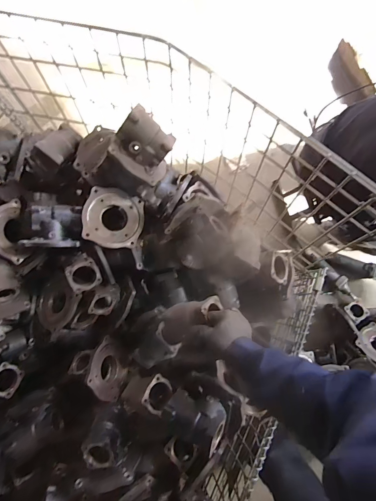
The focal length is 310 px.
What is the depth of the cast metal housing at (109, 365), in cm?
85.9
